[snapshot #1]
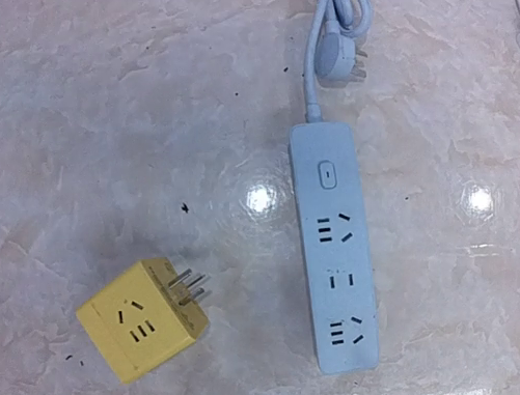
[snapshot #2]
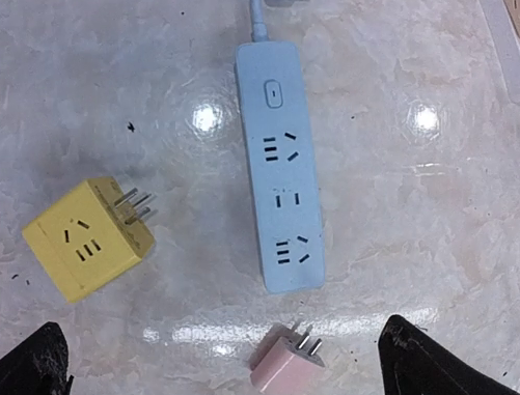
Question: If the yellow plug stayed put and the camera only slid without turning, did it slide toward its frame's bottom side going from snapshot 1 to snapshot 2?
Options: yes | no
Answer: yes

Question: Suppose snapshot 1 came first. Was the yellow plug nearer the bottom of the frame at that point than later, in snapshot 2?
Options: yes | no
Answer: yes

